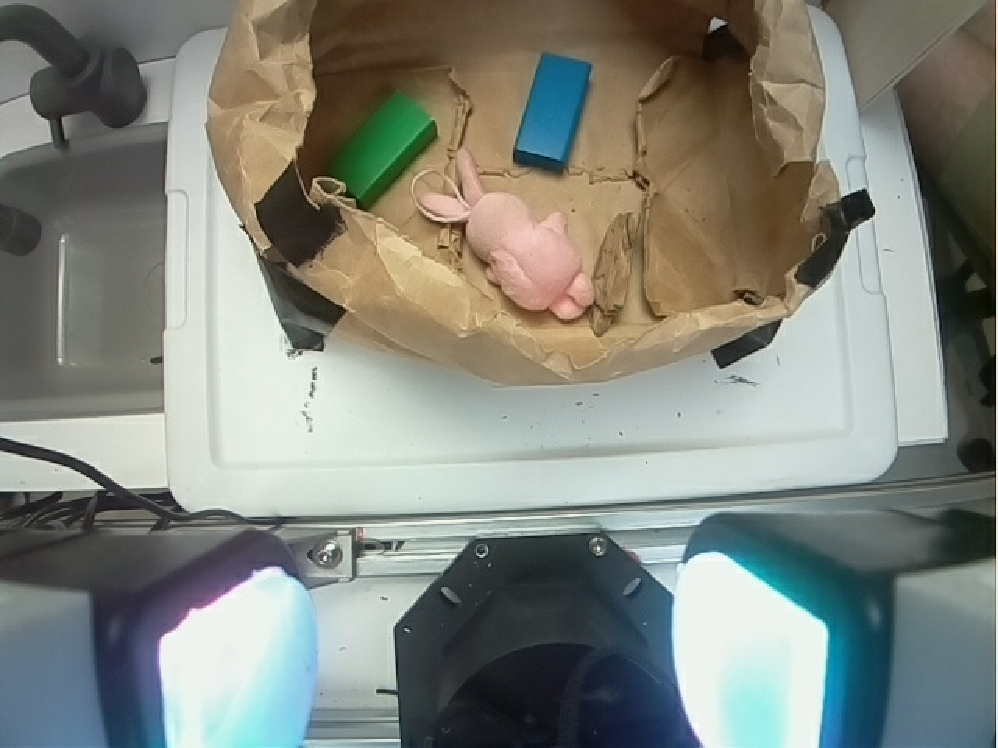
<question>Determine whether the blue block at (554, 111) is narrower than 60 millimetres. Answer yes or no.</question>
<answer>Yes.</answer>
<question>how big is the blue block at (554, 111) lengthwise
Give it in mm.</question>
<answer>Approx. 65 millimetres.</answer>
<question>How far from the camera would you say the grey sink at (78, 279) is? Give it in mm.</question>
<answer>Approx. 302 millimetres.</answer>
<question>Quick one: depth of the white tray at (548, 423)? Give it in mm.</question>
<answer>Approx. 284 millimetres.</answer>
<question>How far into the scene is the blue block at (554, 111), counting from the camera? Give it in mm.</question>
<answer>Approx. 279 millimetres.</answer>
